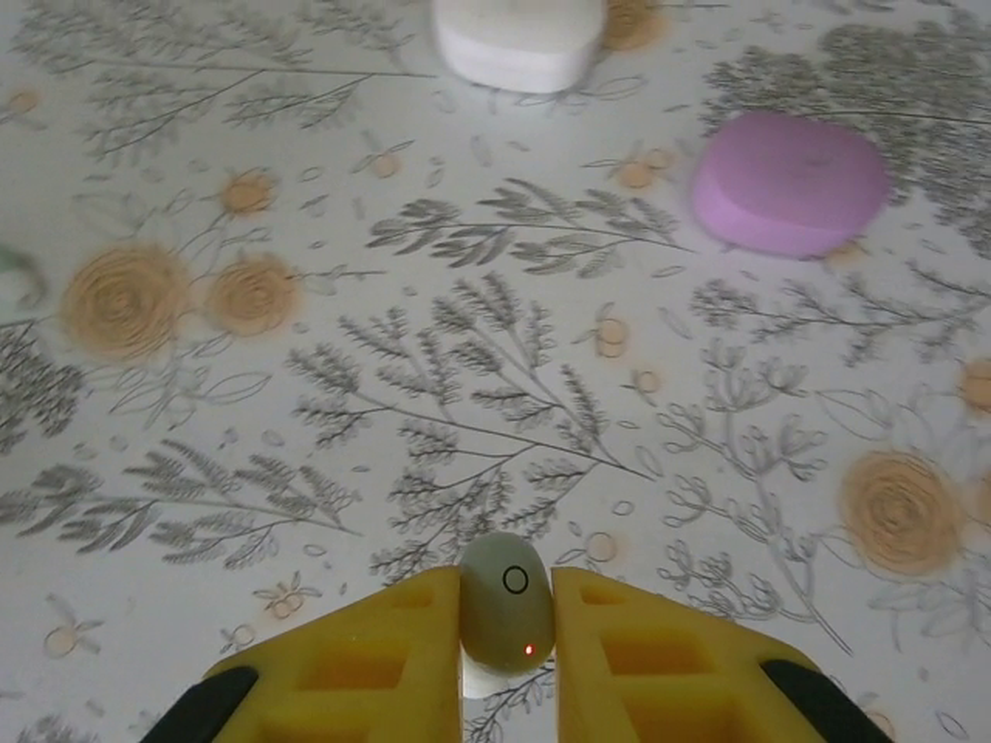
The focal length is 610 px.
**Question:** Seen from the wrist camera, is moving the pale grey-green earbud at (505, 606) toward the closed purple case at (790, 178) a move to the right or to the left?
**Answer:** right

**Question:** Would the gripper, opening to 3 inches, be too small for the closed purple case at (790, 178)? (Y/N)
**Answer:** N

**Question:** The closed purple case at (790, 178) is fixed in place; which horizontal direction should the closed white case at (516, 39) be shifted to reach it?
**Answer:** right

